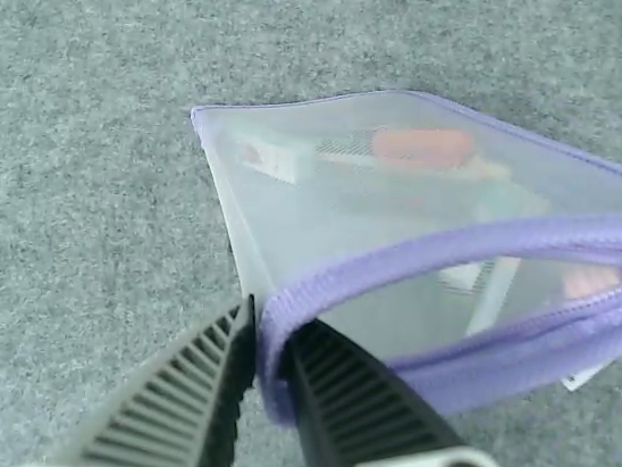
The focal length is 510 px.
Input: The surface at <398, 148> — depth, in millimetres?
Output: Approximately 259 millimetres.
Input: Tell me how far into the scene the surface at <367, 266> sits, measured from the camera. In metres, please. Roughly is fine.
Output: I'd estimate 0.11 metres.
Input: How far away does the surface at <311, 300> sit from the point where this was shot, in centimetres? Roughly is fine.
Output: 11 centimetres from the camera.
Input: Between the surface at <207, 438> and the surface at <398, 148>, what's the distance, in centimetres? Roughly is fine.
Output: Roughly 20 centimetres in a straight line.
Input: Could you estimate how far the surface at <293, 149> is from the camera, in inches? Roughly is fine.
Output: That's 10 inches.
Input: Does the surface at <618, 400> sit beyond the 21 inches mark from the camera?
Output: no
